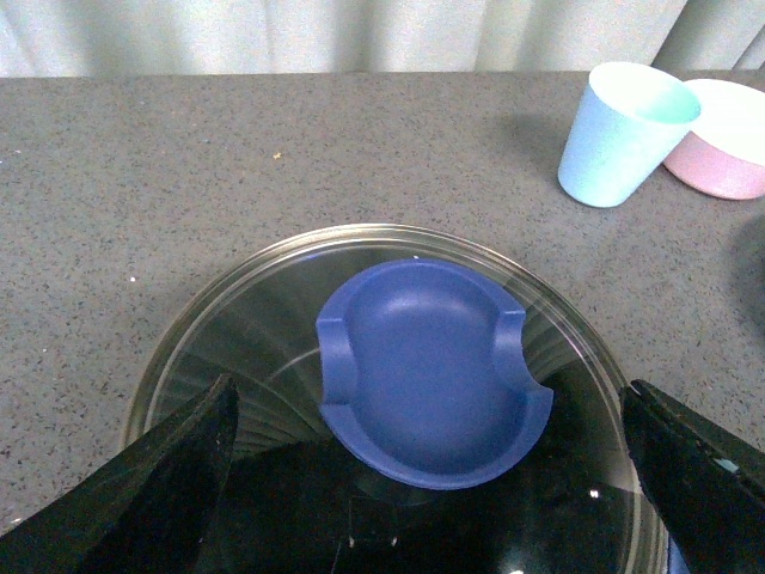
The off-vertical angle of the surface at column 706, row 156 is 15 deg.
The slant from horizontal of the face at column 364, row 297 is 35 deg.
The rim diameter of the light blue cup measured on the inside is 6.9 cm.
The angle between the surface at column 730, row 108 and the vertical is 31 deg.
